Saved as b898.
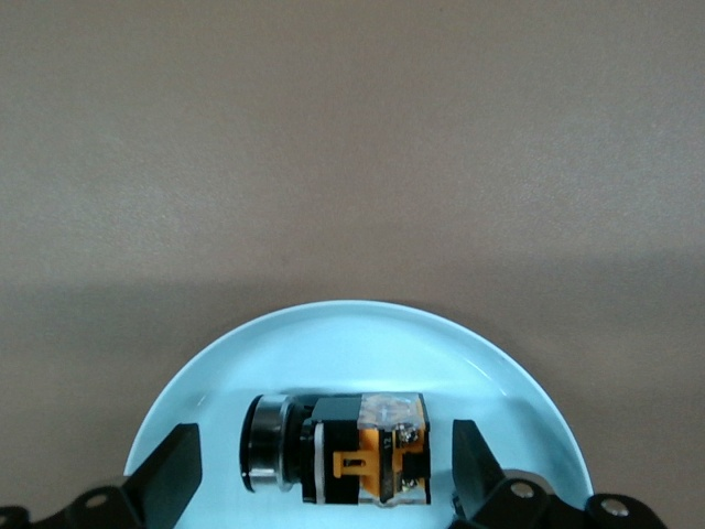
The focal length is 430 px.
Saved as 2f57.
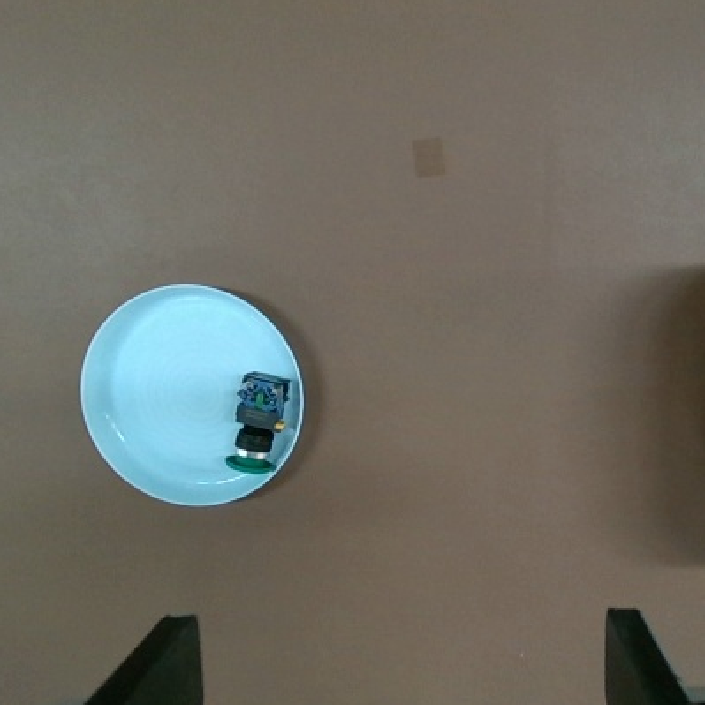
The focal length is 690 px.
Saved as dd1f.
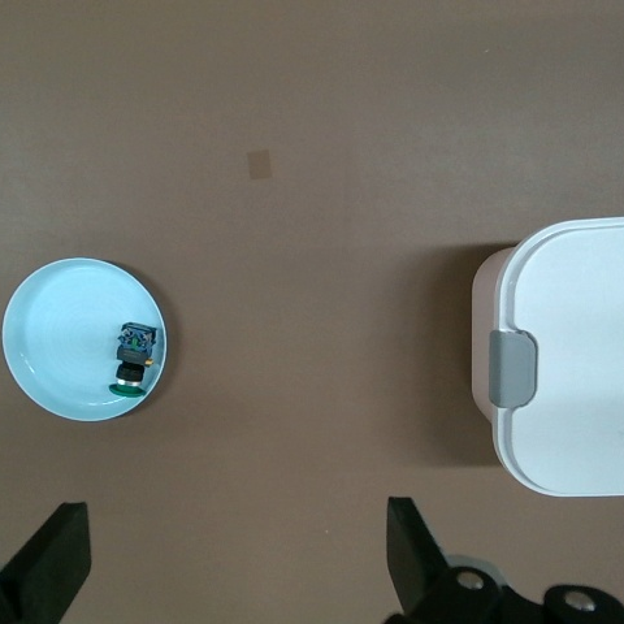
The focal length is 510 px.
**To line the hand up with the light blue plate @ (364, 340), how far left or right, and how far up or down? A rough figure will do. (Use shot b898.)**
0.01m to the right, 0.03m up

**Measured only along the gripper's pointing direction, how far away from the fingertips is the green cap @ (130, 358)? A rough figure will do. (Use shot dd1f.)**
~0.38m

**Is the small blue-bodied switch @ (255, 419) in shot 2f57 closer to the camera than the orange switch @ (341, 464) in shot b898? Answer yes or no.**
no

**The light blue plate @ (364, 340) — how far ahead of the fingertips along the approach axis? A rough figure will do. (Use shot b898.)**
~0.01m

